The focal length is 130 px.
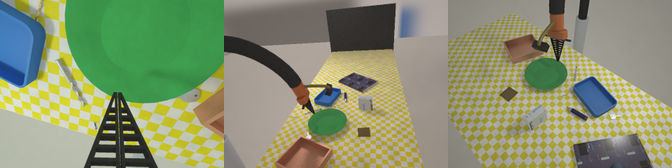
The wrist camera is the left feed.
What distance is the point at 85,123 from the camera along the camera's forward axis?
281mm

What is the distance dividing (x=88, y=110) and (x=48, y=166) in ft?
8.630

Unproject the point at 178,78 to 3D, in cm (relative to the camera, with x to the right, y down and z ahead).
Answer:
(9.4, -0.8, 18.1)

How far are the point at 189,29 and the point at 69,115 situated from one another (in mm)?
262

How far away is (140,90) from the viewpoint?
200 mm

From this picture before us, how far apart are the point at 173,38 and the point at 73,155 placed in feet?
7.074

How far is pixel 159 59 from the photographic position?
0.182 metres

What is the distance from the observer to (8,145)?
2068mm

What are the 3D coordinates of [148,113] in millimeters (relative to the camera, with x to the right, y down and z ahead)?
(68, 54, 237)

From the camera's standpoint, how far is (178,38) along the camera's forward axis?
165 millimetres

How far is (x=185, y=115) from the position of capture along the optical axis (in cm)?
22.6

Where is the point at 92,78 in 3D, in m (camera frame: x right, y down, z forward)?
(-0.031, -0.008, 0.197)

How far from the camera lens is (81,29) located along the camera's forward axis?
6.70 inches

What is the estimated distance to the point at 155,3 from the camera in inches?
5.97

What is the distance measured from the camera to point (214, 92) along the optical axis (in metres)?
0.196

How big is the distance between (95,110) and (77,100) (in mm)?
41
